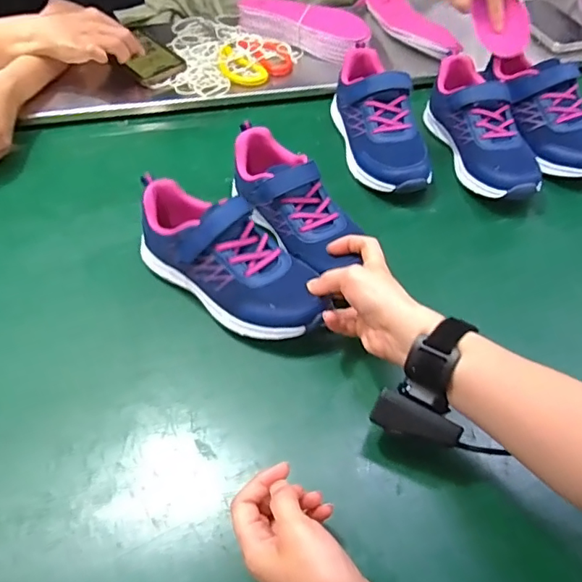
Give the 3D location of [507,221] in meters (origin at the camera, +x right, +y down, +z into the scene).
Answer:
(0.250, -0.077, 0.603)

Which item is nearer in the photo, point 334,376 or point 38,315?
point 334,376

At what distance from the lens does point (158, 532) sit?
39.0 centimetres

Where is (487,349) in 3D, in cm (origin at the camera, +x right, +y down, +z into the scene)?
(14.3, 4.4, 37.3)

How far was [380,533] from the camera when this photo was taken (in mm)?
386

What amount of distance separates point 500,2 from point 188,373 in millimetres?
595

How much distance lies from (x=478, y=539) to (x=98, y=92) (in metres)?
0.794

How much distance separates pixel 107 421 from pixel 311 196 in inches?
11.67

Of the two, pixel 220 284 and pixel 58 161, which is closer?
pixel 220 284

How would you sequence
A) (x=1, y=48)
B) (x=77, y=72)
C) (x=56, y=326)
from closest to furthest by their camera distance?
(x=56, y=326) < (x=1, y=48) < (x=77, y=72)

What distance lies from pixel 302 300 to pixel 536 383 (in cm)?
21.1

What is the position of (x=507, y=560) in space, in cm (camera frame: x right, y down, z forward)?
(16.4, 20.6, 37.6)

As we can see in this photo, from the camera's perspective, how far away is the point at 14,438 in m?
0.447

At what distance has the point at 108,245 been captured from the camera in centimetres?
60.8

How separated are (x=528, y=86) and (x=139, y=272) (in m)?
0.521

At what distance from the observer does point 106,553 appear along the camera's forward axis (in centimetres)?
38.1

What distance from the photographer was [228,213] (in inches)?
19.42

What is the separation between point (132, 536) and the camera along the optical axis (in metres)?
0.388

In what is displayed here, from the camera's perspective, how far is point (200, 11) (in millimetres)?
1528

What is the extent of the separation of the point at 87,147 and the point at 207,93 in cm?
18.3

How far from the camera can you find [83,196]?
653 millimetres

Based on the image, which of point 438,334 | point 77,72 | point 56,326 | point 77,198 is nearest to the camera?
point 438,334
